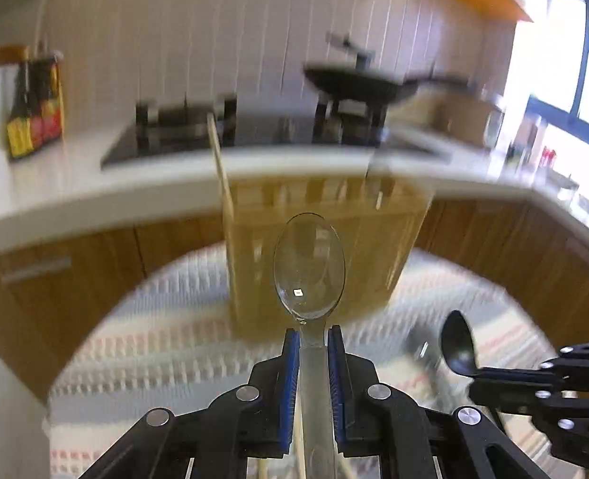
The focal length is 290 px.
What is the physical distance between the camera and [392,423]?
0.060 metres

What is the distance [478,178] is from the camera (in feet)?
1.792

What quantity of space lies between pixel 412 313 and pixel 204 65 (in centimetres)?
84.5

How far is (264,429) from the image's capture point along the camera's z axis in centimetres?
6.5

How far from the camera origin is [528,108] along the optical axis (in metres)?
1.035

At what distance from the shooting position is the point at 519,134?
963 mm

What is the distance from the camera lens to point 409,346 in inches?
11.09

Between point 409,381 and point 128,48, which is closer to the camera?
point 409,381

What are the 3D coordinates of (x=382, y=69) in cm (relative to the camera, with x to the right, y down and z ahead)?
(32.1, -65.6, 94.3)

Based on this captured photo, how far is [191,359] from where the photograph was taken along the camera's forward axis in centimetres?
25.0

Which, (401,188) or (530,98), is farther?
(530,98)

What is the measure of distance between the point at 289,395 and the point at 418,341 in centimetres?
23.9

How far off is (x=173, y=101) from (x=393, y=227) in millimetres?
794

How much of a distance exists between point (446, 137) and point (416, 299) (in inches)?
36.69

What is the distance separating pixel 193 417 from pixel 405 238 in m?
0.245

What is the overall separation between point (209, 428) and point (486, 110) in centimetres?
122.4

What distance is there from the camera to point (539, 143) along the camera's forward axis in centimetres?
90.6

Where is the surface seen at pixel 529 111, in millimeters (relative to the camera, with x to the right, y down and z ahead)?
(1189, -707, 1038)

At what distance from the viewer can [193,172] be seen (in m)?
0.340

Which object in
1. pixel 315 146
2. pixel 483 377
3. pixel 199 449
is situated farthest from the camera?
pixel 315 146

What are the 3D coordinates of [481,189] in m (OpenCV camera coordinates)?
(0.430, -0.126, 0.571)

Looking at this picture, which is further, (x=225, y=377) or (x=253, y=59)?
(x=253, y=59)

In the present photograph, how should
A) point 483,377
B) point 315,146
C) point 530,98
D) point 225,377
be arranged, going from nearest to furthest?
point 483,377 < point 225,377 < point 315,146 < point 530,98
